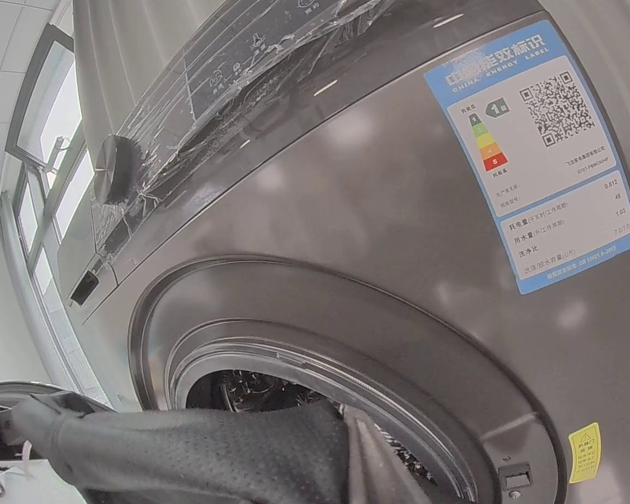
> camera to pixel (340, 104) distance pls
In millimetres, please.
About 132 millimetres.
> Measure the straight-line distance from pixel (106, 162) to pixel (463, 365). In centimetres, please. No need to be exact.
About 31 centimetres.
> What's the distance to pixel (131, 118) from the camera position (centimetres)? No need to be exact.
About 21 centimetres.
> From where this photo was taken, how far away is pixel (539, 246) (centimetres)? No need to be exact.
About 11 centimetres.
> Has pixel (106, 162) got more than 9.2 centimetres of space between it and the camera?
Yes.
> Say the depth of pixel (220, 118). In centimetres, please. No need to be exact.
About 16 centimetres.
